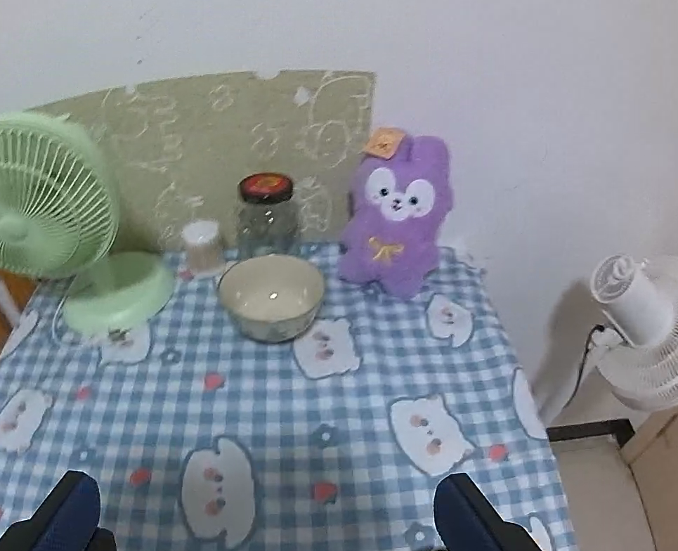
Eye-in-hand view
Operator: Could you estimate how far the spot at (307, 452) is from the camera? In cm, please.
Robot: around 41 cm
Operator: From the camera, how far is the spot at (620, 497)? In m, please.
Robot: around 1.07 m
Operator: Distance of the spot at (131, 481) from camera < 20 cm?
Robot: no
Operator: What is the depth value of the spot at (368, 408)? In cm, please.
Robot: around 45 cm
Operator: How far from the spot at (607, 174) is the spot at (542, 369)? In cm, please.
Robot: around 51 cm
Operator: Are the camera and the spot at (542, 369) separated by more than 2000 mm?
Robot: no
